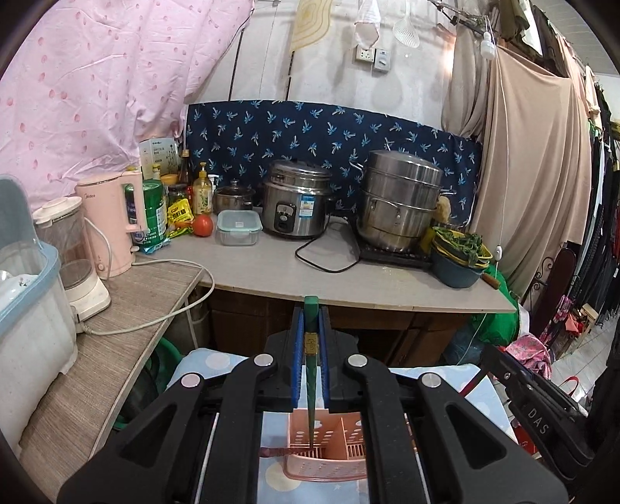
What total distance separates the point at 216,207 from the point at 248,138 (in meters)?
0.343

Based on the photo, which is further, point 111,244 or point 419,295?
point 419,295

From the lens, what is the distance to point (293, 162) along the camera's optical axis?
81.3 centimetres

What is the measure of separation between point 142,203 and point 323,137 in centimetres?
76.3

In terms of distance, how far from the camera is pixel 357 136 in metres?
0.934

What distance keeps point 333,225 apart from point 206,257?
581 millimetres

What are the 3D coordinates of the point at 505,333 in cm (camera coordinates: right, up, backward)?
(84.9, -36.0, -73.5)

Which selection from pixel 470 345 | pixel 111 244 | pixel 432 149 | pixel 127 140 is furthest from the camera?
pixel 432 149

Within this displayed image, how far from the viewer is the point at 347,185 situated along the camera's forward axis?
41.56 inches

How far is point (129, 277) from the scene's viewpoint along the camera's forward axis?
459 millimetres

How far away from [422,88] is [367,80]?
0.965 ft

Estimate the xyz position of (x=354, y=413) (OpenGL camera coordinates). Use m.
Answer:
(0.050, -0.184, -0.223)

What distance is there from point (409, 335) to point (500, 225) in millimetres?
679

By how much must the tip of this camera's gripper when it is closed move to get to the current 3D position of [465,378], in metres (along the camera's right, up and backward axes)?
(0.350, -0.252, -0.265)

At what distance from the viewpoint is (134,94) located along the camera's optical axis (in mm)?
520

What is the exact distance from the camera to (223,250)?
71.6cm

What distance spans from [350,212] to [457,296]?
64.7 cm

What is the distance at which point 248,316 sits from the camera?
759 mm

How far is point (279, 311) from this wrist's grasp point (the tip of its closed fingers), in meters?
0.658

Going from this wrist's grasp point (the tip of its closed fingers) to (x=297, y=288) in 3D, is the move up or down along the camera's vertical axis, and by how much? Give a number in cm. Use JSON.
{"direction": "down", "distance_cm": 5.9}

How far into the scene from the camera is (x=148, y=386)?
45.0cm

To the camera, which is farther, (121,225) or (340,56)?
(340,56)

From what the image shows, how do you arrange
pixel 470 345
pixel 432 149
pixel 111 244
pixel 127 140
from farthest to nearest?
pixel 432 149 → pixel 470 345 → pixel 127 140 → pixel 111 244

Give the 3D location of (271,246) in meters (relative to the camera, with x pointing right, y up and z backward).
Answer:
(-0.132, 0.017, -0.790)

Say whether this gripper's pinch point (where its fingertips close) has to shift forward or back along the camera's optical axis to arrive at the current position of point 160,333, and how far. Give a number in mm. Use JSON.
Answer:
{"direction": "forward", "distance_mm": 227}

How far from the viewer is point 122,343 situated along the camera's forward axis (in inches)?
11.72
